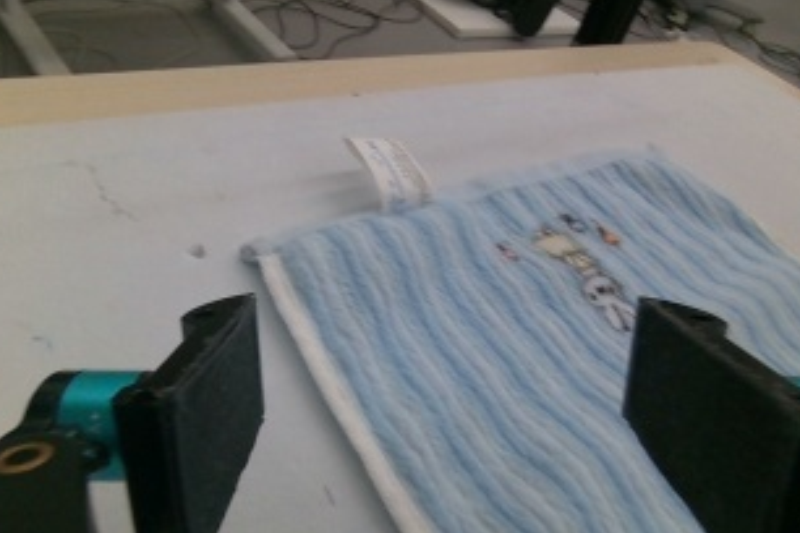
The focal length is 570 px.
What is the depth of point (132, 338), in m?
0.17
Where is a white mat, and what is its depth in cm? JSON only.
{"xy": [32, 267], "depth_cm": 18.3}
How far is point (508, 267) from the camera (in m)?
0.23
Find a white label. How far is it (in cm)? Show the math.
Pixel: (393, 171)
Opposite edges: (374, 138), (411, 204)
Size in pixels = sqrt((411 - 374)^2 + (204 - 138)^2) = 76 px
Real size: about 3.4 cm
Depth = focal length * real size / size in pixels = 570 * 3.4 / 76 = 25.5 cm
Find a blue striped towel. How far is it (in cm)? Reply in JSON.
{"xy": [516, 385], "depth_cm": 19.4}
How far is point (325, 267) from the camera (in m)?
0.21
